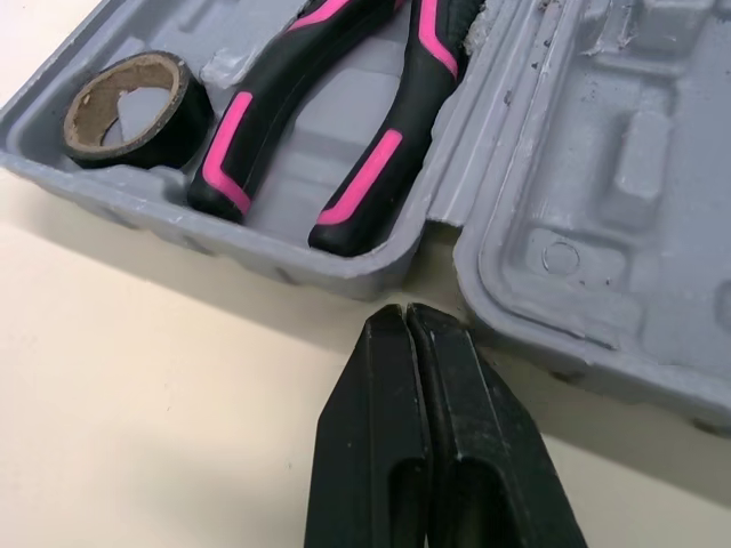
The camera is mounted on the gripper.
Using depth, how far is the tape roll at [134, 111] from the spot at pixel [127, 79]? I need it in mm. My estimate is 13 mm.
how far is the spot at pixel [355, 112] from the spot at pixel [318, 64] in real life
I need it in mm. Around 18 mm, point to point.
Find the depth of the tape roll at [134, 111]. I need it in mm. I'd estimate 125 mm.
